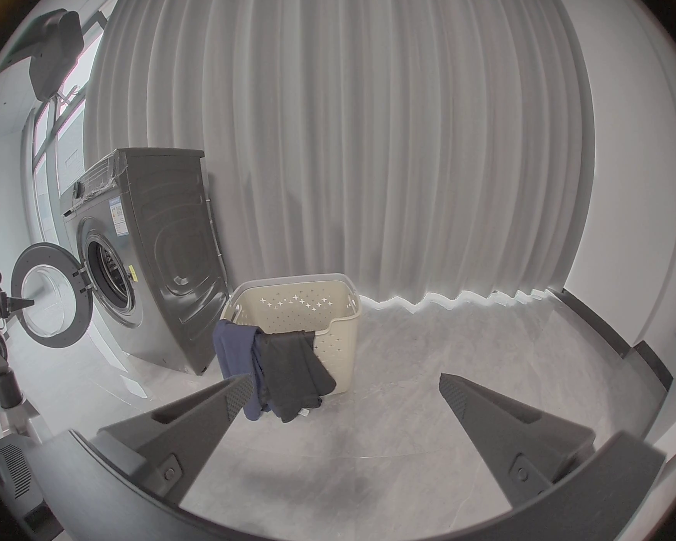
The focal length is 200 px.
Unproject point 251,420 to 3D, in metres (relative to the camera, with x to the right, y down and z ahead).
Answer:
(-0.280, 0.480, 0.517)

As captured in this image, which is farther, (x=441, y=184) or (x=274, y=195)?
(x=274, y=195)

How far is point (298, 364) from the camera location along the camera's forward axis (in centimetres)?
47.7

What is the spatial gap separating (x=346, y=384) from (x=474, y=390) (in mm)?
640

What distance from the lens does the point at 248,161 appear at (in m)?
0.783

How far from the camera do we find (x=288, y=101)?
2.330 feet

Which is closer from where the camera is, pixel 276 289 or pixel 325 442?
pixel 325 442

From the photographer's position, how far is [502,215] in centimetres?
85.1

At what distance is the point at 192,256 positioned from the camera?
669 millimetres

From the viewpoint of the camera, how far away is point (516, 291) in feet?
3.358

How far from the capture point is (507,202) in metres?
0.811

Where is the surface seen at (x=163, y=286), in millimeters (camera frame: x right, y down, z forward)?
(-569, 49, 523)

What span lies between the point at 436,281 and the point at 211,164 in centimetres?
132.2

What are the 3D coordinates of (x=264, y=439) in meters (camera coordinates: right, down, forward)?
(-0.228, 0.519, 0.477)

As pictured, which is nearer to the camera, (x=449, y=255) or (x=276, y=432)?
(x=276, y=432)

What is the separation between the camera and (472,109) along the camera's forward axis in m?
0.638

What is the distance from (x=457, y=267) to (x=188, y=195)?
4.272 feet

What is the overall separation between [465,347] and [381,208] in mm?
753

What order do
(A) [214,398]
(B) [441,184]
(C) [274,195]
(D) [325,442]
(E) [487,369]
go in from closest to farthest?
1. (A) [214,398]
2. (D) [325,442]
3. (E) [487,369]
4. (B) [441,184]
5. (C) [274,195]

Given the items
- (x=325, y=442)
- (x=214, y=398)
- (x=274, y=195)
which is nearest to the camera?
(x=214, y=398)

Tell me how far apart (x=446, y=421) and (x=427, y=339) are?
1.297 feet

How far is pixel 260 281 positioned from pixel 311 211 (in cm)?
41.0

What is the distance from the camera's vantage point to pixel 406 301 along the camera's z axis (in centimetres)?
113.8
